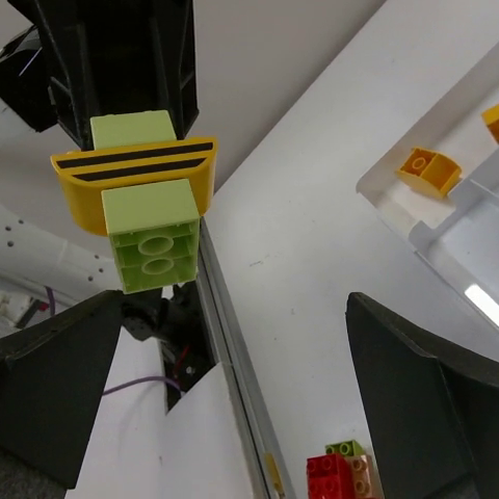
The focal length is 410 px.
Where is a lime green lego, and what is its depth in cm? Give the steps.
Pixel: (112, 130)
Endpoints: (93, 133), (172, 124)
Size in the image = √((172 − 93)² + (133 − 124)²) = 80 px
Real size ≈ 3.2 cm
Depth = focal length × real size ÷ size in the image = 410 × 3.2 ÷ 80 = 16.4 cm
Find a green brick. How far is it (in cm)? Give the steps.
Pixel: (152, 218)
Endpoints: (111, 243), (199, 225)
Size in the image = √((199 − 111)² + (243 − 225)²) = 90 px
Real size ≈ 3.2 cm
Depth = focal length × real size ÷ size in the image = 410 × 3.2 ÷ 90 = 14.6 cm
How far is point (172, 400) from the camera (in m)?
0.61
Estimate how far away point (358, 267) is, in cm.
47.0
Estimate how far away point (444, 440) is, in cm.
7.3
